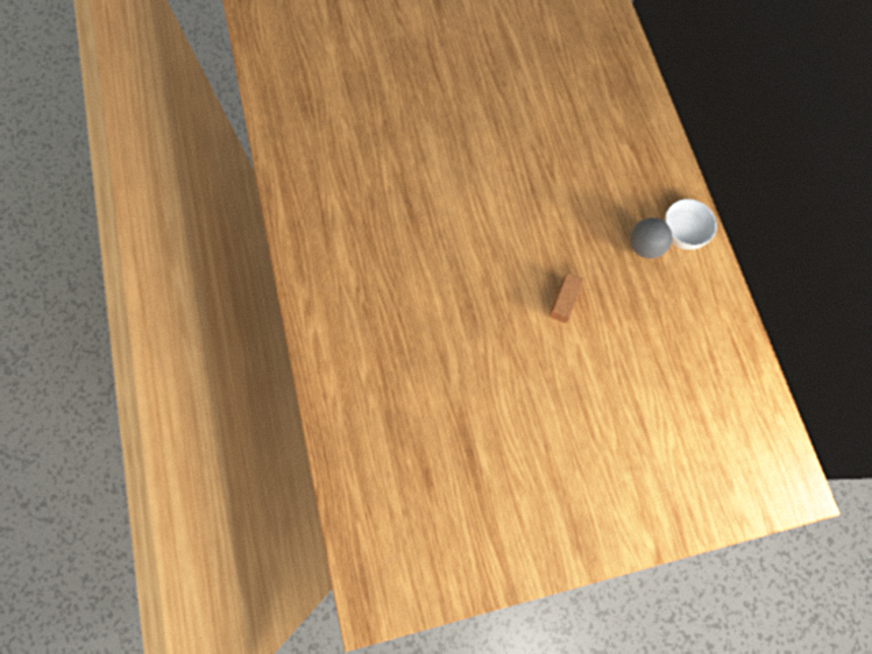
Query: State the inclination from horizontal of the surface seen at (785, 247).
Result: 90 degrees
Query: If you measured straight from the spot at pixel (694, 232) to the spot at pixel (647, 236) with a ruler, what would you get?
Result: 11 cm
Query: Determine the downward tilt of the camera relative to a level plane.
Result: 74 degrees
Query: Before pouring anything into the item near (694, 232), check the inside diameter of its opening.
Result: 7 cm
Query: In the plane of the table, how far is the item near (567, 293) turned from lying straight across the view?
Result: 68 degrees
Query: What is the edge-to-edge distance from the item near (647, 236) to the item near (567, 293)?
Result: 9 cm
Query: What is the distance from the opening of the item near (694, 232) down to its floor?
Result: 2 cm
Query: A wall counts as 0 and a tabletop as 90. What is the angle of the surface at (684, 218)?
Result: 90 degrees
